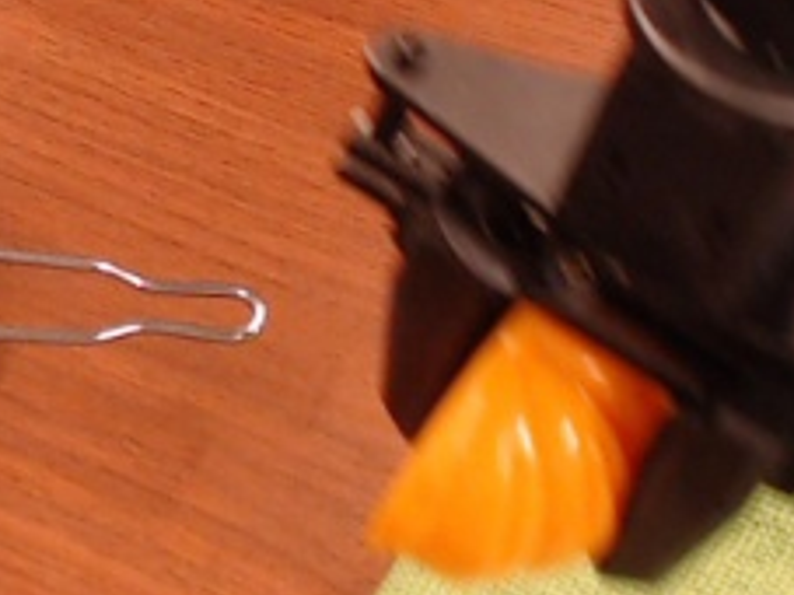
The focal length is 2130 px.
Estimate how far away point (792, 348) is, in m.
0.294
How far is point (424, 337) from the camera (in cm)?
33.7
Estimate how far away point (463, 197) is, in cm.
32.4
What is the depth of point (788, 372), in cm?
30.5
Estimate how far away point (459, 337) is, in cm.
33.8
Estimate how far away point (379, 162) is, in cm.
33.6
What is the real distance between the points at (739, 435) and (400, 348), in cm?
5.9
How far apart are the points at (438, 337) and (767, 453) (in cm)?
5.4
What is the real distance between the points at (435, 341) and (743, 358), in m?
0.047
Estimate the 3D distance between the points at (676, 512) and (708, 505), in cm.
0.7
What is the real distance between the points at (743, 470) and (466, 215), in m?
0.054
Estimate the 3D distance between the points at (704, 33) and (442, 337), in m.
0.083
